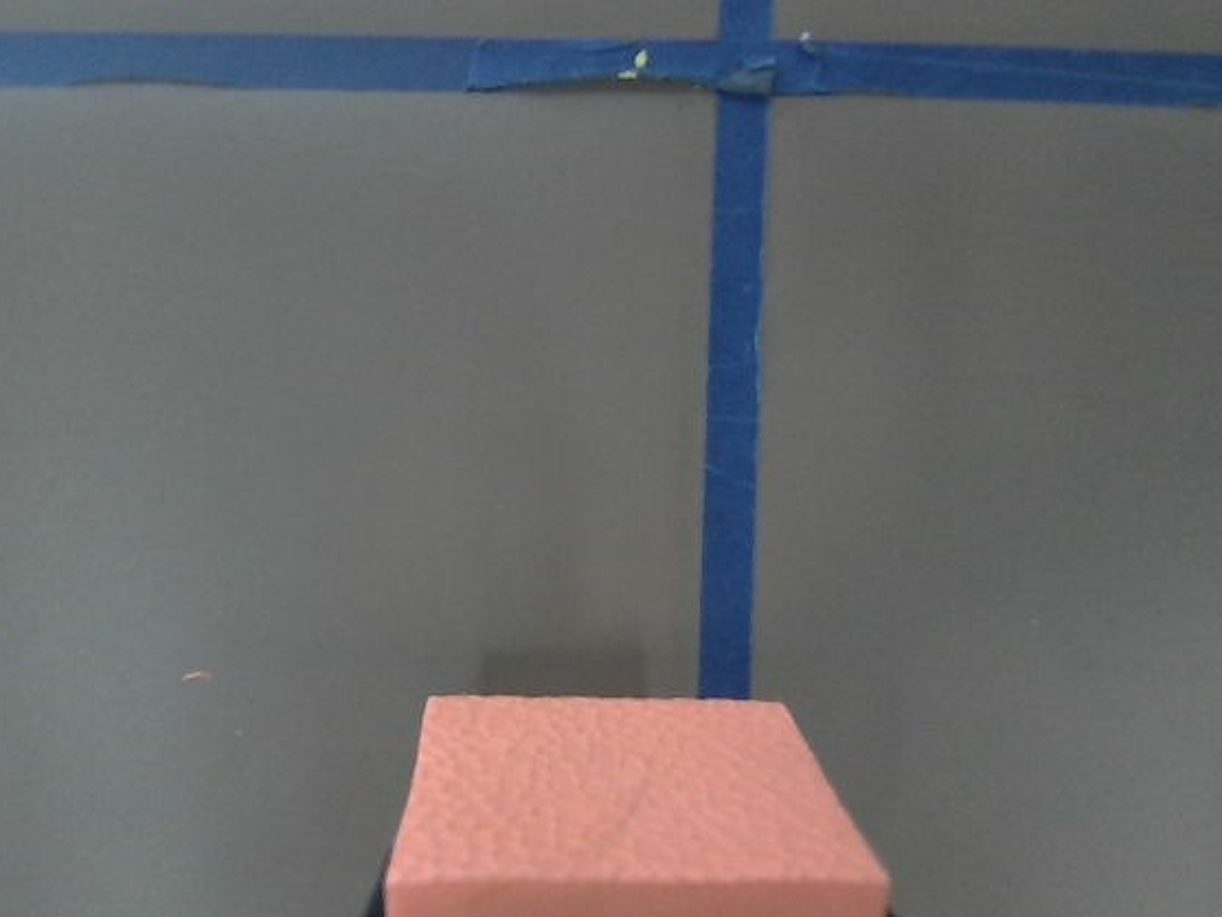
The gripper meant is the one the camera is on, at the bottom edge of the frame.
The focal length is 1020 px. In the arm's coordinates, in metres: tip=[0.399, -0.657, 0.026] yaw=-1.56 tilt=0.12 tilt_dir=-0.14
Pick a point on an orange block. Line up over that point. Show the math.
Orange block: pixel (628, 876)
Spot straight below the gripper: (613, 896)
Gap right in the image ≈ -0.001 m
Gap up in the image ≈ 0.017 m
Image right, in the arm's axes = (cos(yaw), sin(yaw)) = (cos(-1.56), sin(-1.56)) = (0.011, -1.000)
Image up, in the arm's axes = (-sin(yaw), cos(yaw)) = (1.000, 0.011)
Move = gap right × image right + gap up × image up = -0.001 × (0.011, -1.000) + 0.017 × (1.000, 0.011) = (0.017, 0.001) m
New position = tip + move = (0.399, -0.657) + (0.017, 0.001) = (0.416, -0.656) m
Length of the move = √(0.017² + 0.001²) = 0.017 m
Already lined up (within 0.02 m)? 0.017 < 0.02, so yes
